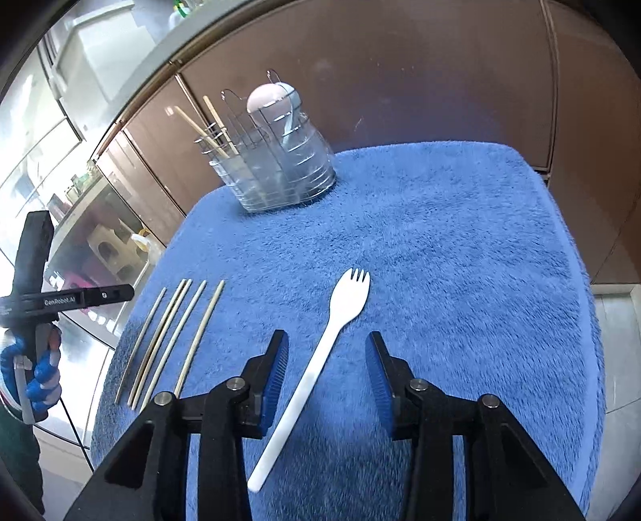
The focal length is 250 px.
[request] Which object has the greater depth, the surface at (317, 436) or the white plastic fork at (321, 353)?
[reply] It's the white plastic fork at (321, 353).
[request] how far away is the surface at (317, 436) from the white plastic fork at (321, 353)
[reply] That's roughly 0.061 m.
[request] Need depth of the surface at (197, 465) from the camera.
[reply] Approximately 0.141 m.
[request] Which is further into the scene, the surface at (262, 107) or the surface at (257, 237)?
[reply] The surface at (257, 237) sits farther back.
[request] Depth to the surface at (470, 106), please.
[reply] I'd estimate 0.235 m.
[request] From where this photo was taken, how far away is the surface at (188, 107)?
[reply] Looks like 0.320 m.
